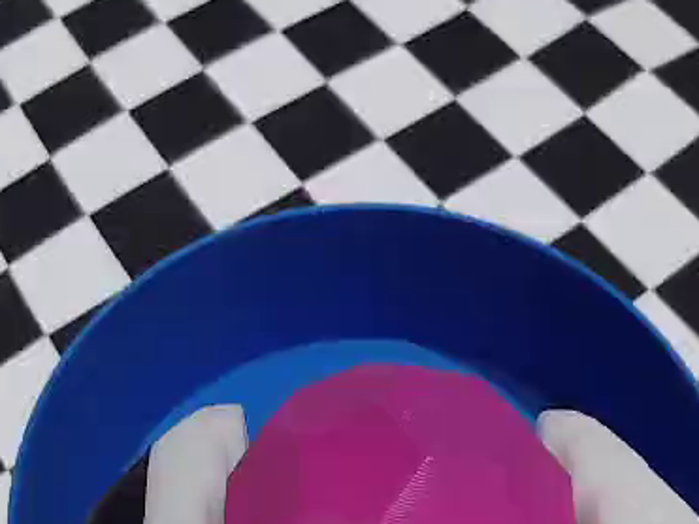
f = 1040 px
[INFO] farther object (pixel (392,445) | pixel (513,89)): pixel (513,89)
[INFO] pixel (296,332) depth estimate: 18.6 centimeters
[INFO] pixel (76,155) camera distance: 21.6 centimeters
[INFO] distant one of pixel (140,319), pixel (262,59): pixel (262,59)
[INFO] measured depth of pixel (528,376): 18.0 centimeters
